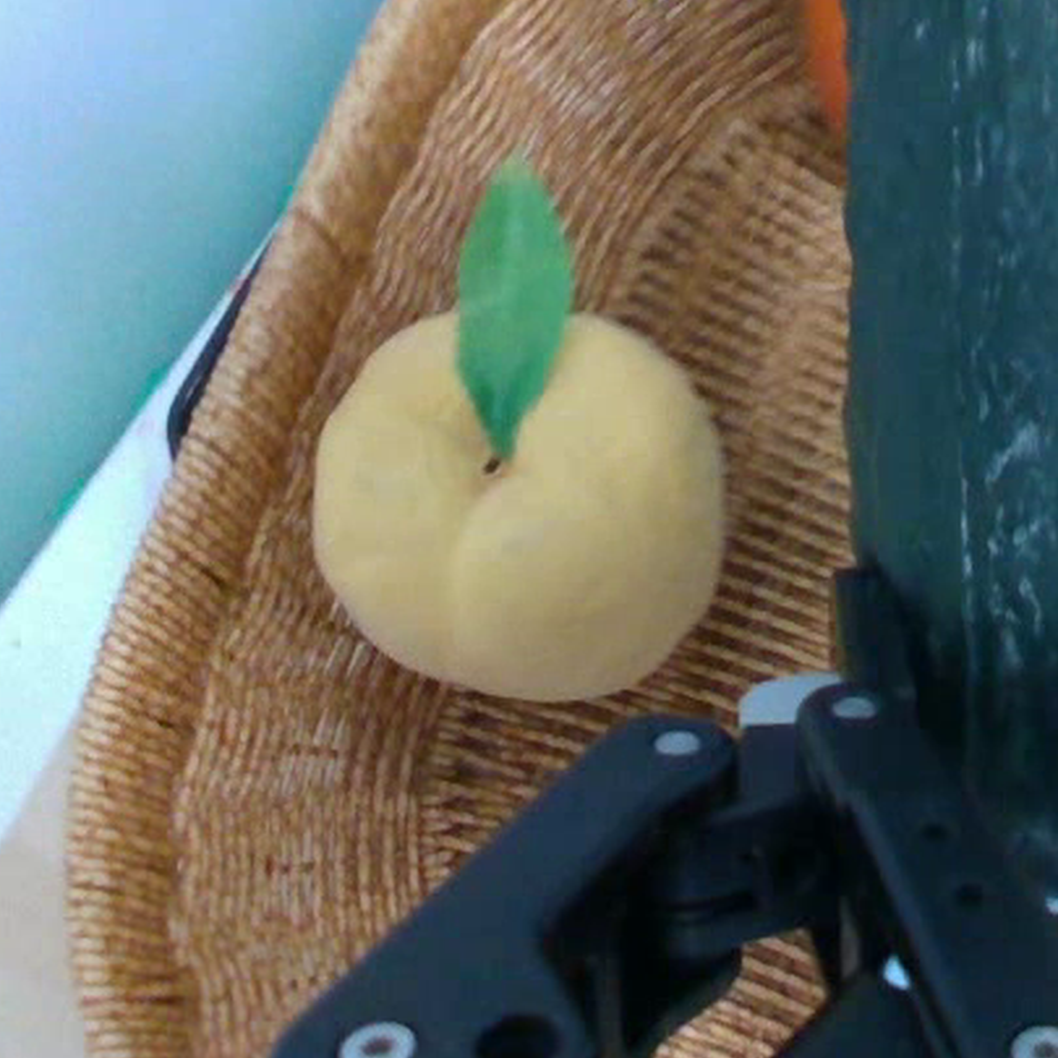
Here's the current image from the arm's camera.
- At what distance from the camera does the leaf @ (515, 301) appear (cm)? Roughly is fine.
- roughly 29 cm
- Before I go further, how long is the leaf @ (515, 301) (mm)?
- roughly 54 mm
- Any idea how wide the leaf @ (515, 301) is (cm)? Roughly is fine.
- roughly 2 cm
